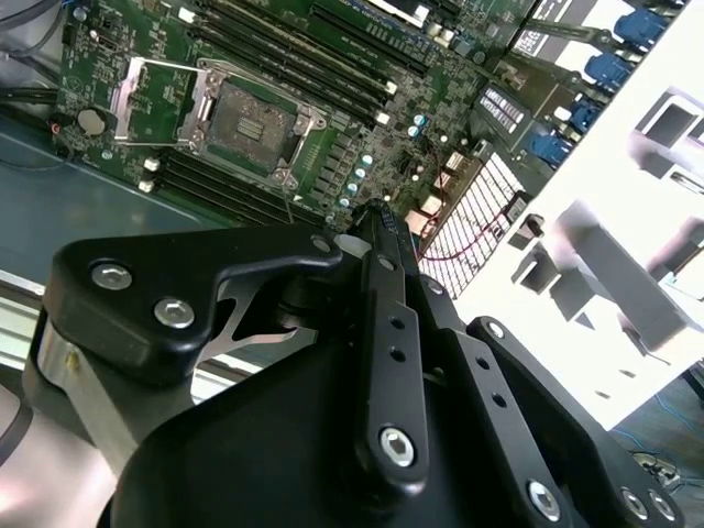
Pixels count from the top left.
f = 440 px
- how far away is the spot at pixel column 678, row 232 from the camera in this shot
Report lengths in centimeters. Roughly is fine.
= 39
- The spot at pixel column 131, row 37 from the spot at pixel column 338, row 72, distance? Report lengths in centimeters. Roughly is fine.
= 15
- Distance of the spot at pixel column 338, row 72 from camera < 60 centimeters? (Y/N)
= Y
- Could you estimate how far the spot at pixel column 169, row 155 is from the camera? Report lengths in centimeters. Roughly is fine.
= 35
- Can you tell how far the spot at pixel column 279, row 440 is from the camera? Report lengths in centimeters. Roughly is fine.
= 7
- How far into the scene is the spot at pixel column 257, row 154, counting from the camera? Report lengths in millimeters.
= 347
